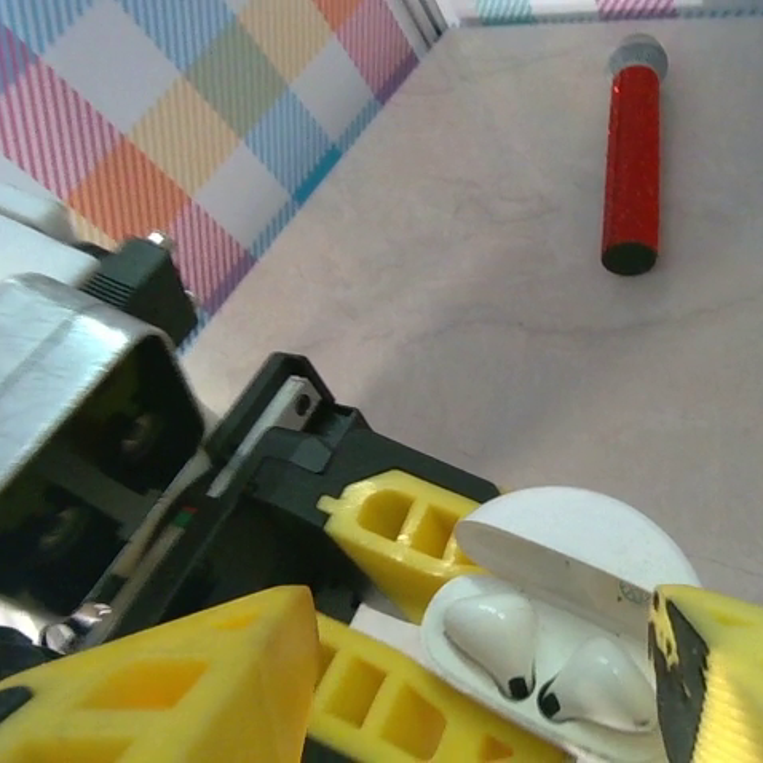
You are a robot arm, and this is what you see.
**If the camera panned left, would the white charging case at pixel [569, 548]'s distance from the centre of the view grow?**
Yes.

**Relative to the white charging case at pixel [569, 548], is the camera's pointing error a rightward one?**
No.

